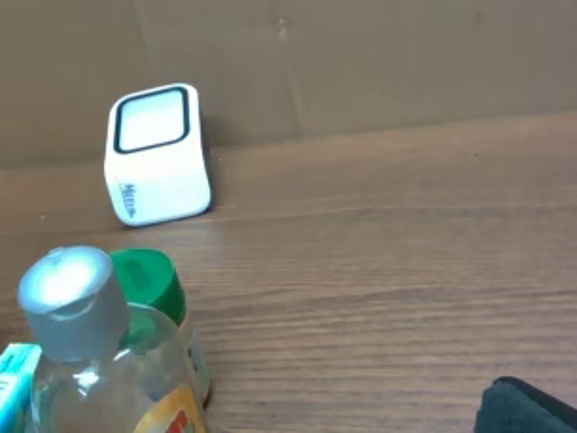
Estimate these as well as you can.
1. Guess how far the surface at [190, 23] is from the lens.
60.3 centimetres
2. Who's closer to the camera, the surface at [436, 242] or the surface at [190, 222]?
the surface at [436, 242]
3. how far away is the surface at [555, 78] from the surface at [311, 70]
21.1 centimetres
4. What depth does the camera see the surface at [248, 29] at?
59.4 centimetres
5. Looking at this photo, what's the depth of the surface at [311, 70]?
60.4 centimetres
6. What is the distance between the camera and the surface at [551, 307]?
37.3 centimetres
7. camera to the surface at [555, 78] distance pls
56.5 centimetres
